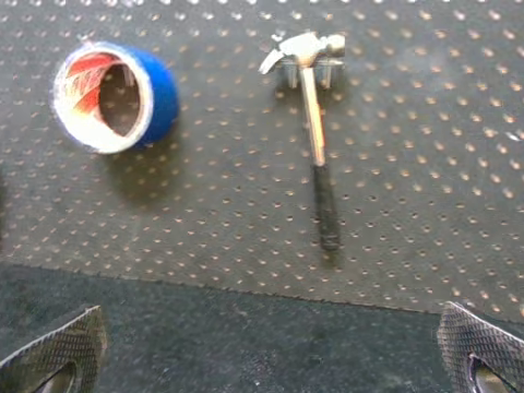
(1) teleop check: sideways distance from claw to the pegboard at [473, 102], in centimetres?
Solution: 15.7 centimetres right
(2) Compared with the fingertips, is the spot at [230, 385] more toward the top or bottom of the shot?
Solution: bottom
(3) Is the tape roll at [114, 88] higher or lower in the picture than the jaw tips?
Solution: higher
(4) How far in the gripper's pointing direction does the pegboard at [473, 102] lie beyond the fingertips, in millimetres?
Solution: 220 millimetres
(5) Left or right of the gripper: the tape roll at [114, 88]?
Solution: left
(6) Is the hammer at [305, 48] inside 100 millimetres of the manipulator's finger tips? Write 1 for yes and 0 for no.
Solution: 0
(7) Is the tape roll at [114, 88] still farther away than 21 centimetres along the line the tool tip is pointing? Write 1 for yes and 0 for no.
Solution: 1
